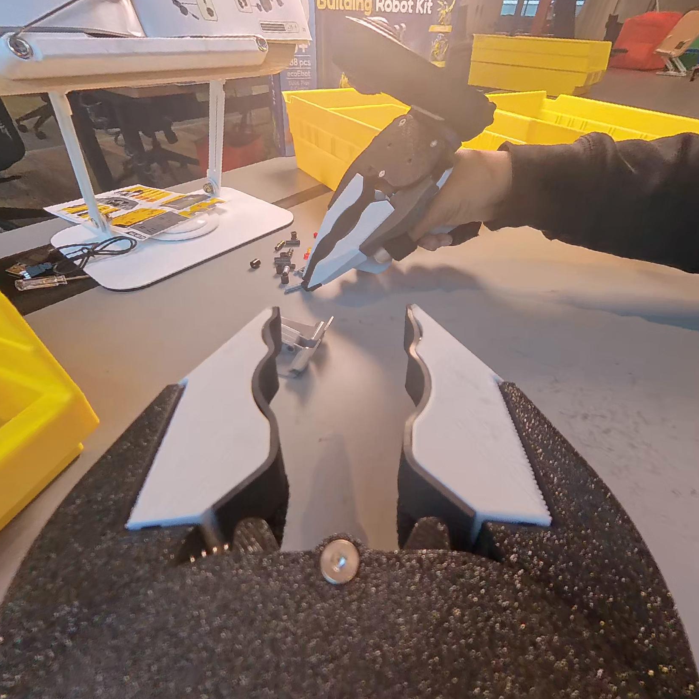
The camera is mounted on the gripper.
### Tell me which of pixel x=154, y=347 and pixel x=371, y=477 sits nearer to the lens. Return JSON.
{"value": "pixel x=371, y=477"}

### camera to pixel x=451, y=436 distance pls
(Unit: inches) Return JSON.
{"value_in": 3.1}

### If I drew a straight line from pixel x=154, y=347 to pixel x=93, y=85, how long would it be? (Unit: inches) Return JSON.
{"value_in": 7.8}

